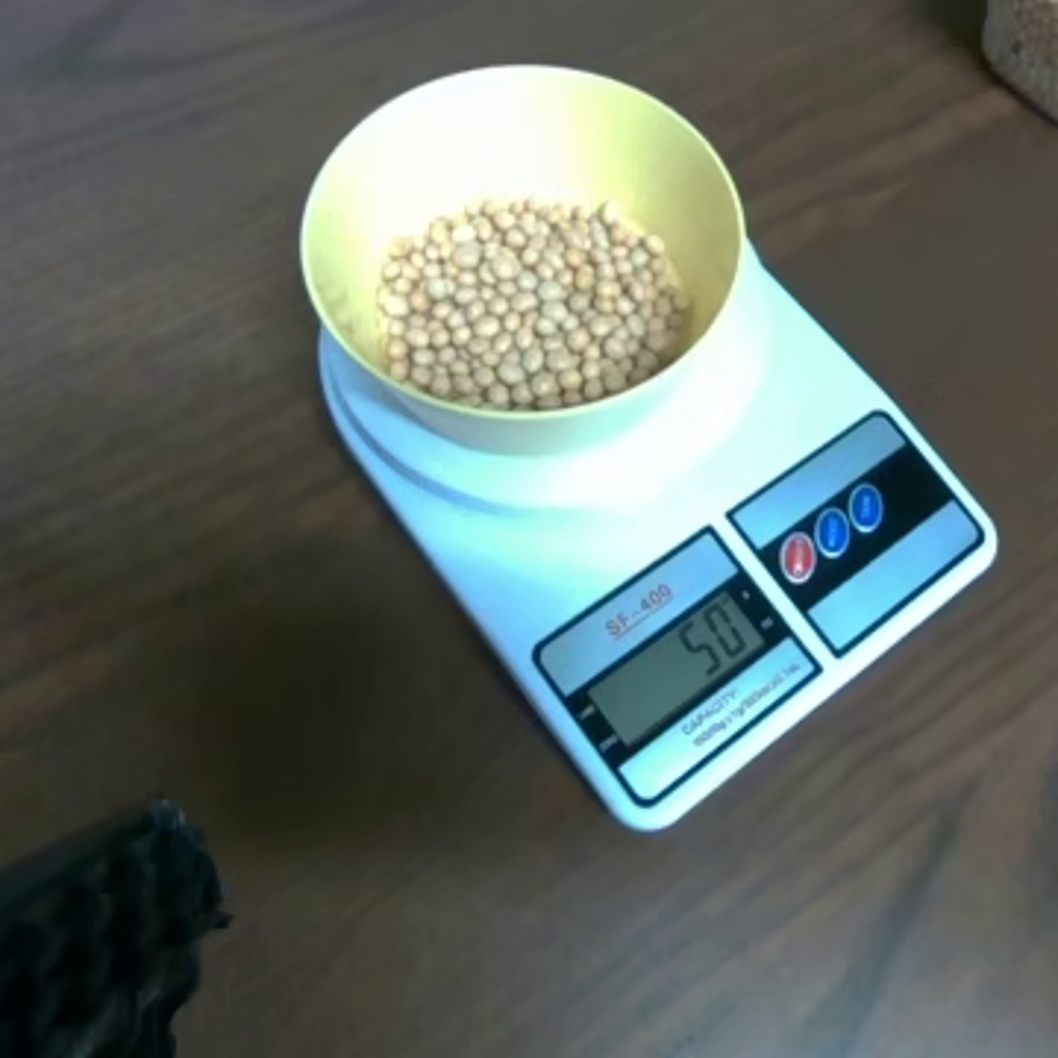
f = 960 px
Would shoving the display leftward bring it closer to the middle of the picture? Yes.
Dragging the white scale near column 695, row 568 to the left in the image: toward the centre or away from the centre? Toward the centre.
If an object sitting exactly at the photo's centre swapped places with the white scale near column 695, row 568, which way would that object move, right or left? Right.
